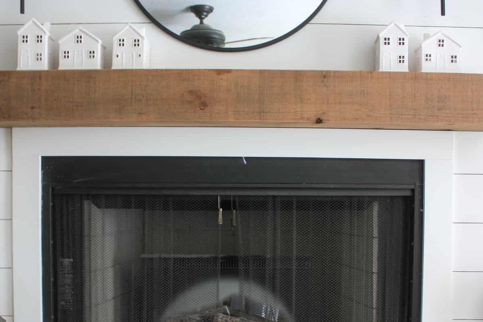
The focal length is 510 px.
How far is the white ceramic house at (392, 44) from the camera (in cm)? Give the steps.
Opposite edges: (392, 22), (392, 71)
Real span ≈ 13.8 cm
Span in pixels = 71 − 22 = 49 px
Distance from the camera = focal length × real span / span in pixels = 510 × 13.8 / 49 = 143.6 cm
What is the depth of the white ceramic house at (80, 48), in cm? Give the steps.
Opposite edges: (58, 48), (103, 48)
Real span ≈ 12.4 cm
Span in pixels = 103 − 58 = 45 px
Distance from the camera = focal length × real span / span in pixels = 510 × 12.4 / 45 = 140.5 cm
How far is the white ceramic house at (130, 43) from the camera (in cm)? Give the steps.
Opposite edges: (130, 24), (130, 69)
Real span ≈ 12.5 cm
Span in pixels = 69 − 24 = 45 px
Distance from the camera = focal length × real span / span in pixels = 510 × 12.5 / 45 = 141.7 cm
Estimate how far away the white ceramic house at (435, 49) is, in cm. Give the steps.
Opposite edges: (416, 52), (461, 52)
Real span ≈ 12.6 cm
Span in pixels = 461 − 416 = 45 px
Distance from the camera = focal length × real span / span in pixels = 510 × 12.6 / 45 = 142.8 cm
